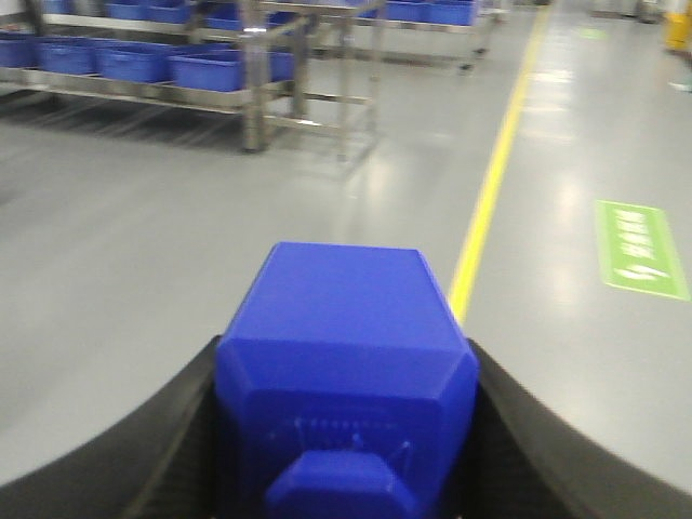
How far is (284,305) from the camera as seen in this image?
0.348 feet

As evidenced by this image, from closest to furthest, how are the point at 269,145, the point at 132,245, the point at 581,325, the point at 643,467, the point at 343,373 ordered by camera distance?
the point at 343,373 → the point at 643,467 → the point at 581,325 → the point at 132,245 → the point at 269,145

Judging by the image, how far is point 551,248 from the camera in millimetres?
2139

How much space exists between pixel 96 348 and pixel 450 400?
68.07 inches

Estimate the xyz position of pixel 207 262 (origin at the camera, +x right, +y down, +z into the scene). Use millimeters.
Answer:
(-527, 76, 2021)

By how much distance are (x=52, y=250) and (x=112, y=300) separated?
47.8cm

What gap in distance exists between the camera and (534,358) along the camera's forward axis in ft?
5.200

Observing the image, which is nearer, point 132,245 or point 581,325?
point 581,325

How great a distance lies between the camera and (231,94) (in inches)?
108.38

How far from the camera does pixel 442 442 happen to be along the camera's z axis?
8.7cm

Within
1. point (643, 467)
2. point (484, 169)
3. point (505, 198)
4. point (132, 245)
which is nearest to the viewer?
point (643, 467)

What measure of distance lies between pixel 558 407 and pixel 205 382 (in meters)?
1.509

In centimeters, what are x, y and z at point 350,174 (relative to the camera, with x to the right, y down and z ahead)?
(2.0, -34.8, 275.6)

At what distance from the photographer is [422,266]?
0.132m

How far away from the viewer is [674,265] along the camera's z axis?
6.692 feet

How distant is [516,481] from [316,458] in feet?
0.098

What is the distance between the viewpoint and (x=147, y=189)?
2.570 meters

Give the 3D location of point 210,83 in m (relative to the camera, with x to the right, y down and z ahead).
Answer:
(-0.700, -0.813, 2.758)

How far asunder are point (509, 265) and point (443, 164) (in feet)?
3.261

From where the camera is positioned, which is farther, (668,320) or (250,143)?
(250,143)

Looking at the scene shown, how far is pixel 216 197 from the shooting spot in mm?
2504
